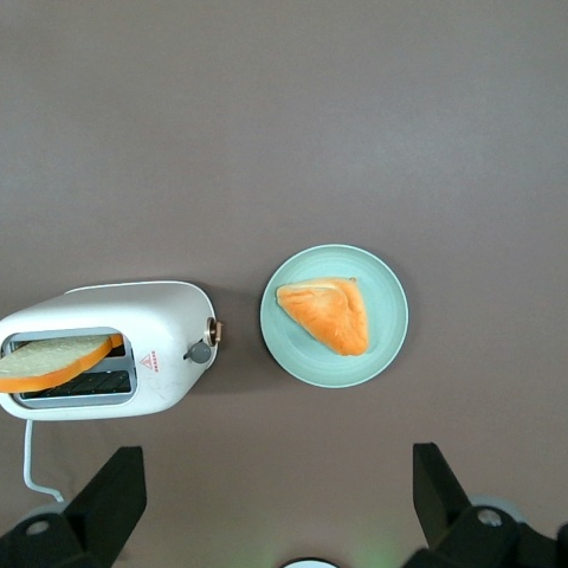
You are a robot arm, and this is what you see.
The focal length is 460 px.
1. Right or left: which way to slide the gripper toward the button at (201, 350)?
My answer: left.
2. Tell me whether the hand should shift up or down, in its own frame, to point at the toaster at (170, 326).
It's down.
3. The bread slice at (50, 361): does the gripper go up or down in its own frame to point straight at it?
It's down.
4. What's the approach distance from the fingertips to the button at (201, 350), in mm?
347 mm along the approach axis.
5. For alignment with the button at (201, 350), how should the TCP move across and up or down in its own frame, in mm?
Go 115 mm left and 65 mm down.
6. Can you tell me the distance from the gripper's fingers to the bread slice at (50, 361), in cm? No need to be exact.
About 40 cm.
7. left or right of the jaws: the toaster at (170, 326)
Looks like left.
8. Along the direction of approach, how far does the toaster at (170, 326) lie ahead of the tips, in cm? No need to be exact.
34 cm or so.
